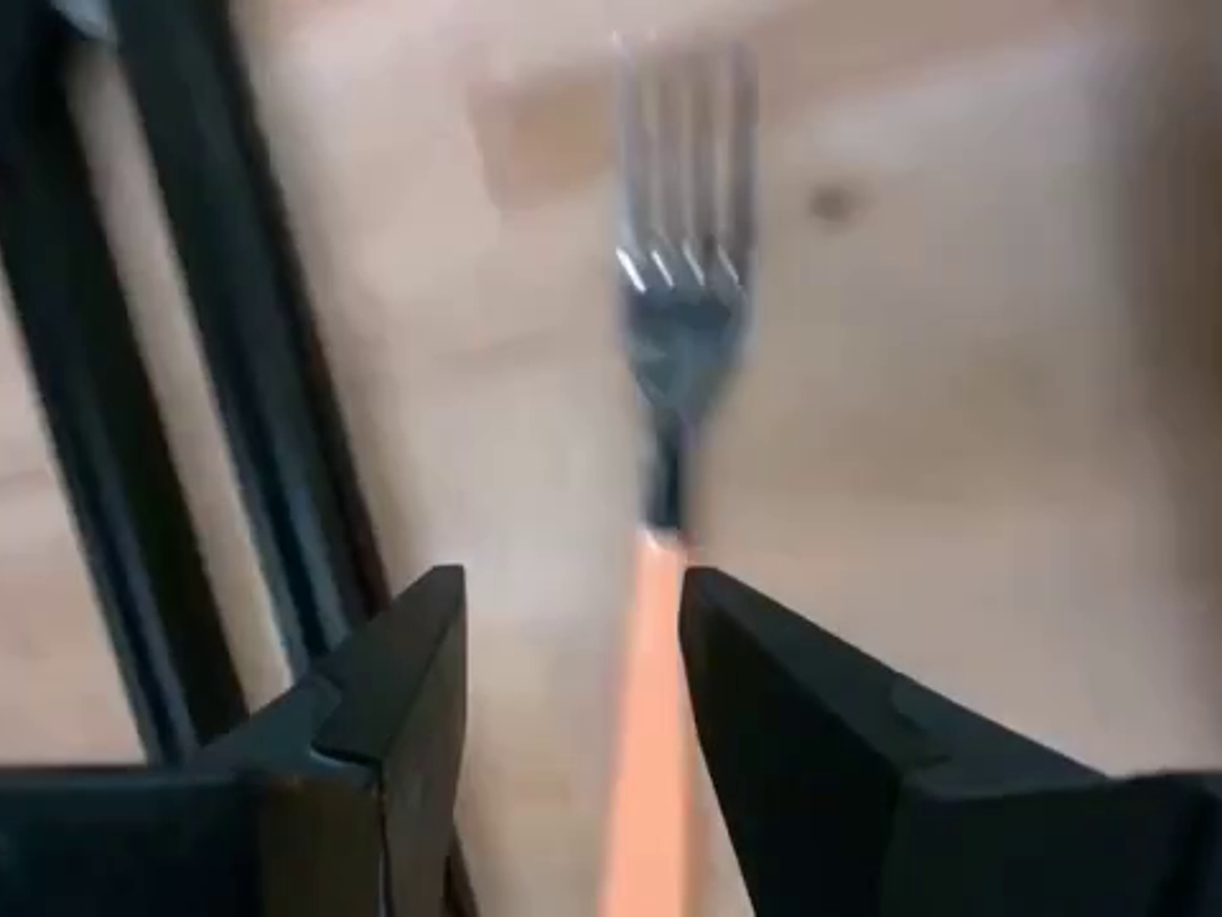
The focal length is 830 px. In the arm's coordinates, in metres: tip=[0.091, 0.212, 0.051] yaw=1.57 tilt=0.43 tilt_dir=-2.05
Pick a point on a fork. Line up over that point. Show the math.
Fork: at (686, 103)
Where the gripper would land: (694, 507)
Offset right in the image ≈ -0.003 m
Offset up in the image ≈ 0.080 m
Image right, in the arm's axes = (cos(yaw), sin(yaw)) = (cos(1.57), sin(1.57)) = (0.001, 1.000)
Image up, in the arm's axes = (-sin(yaw), cos(yaw)) = (-1.000, 0.001)
Move = offset right * image right + offset up * image up = -0.003 * (0.001, 1.000) + 0.080 * (-1.000, 0.001) = (-0.080, -0.003) m
Target = tip + move = (0.091, 0.212) + (-0.080, -0.003) = (0.011, 0.209) m
Distance to move = sqrt((-0.080)^2 + (-0.003)^2) = 0.080 m
Lined up already (within 0.02 m)? 0.080 >= 0.02, so no
